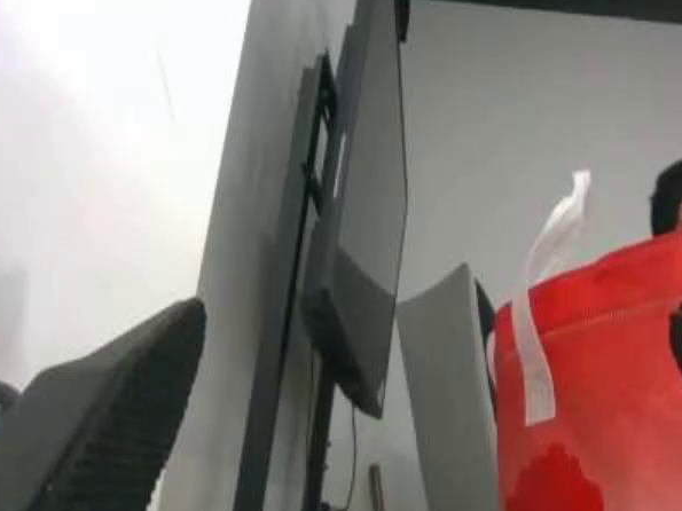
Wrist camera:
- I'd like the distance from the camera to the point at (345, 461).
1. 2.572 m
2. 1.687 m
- 1
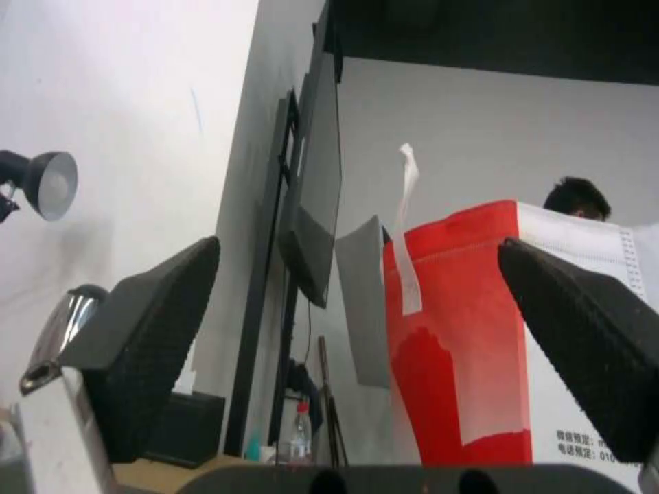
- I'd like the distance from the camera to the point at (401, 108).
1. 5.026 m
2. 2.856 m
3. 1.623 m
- 2
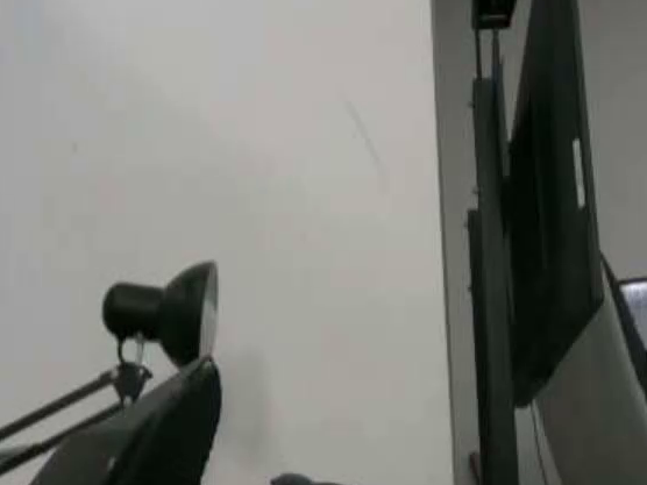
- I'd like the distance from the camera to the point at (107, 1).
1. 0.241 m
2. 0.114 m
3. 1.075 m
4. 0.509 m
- 3
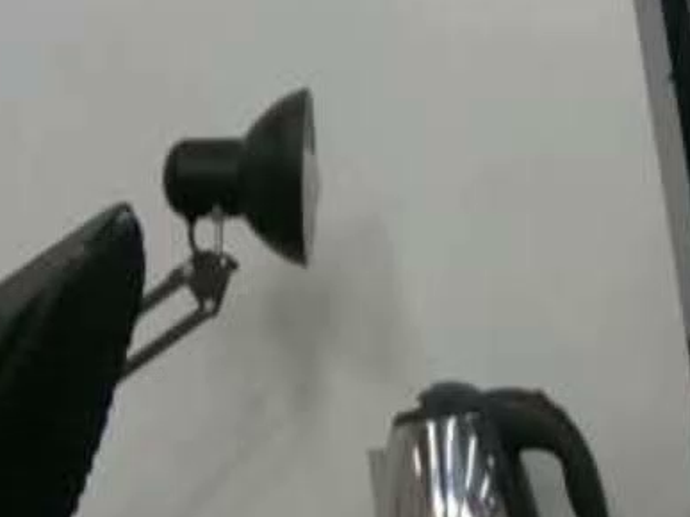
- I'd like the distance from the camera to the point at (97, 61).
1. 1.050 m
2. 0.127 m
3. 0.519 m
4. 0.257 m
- 1
